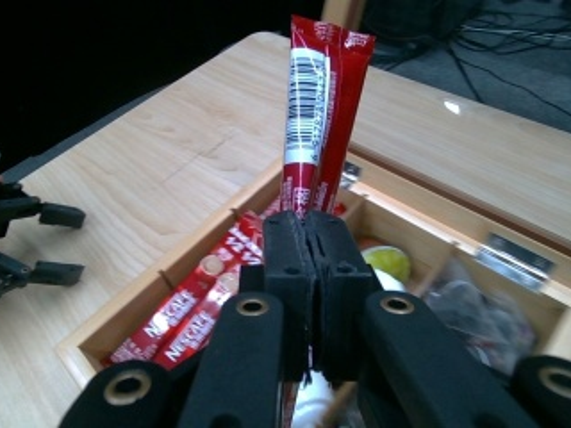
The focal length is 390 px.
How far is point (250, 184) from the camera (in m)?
0.307
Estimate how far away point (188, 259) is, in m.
0.278
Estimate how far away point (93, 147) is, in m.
0.489
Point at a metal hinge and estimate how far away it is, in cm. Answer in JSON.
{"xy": [505, 257], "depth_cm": 23.8}
